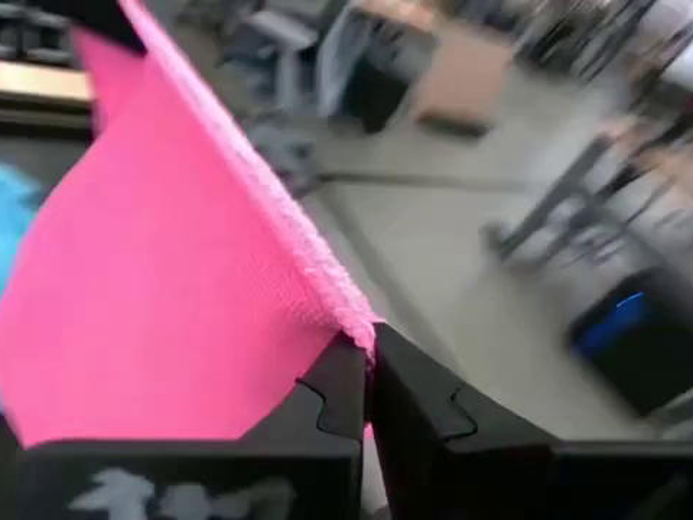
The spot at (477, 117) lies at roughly 156 in from the camera.
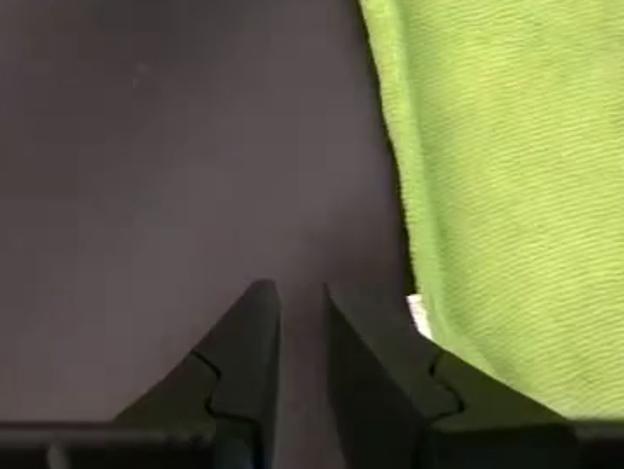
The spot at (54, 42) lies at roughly 9 in from the camera.
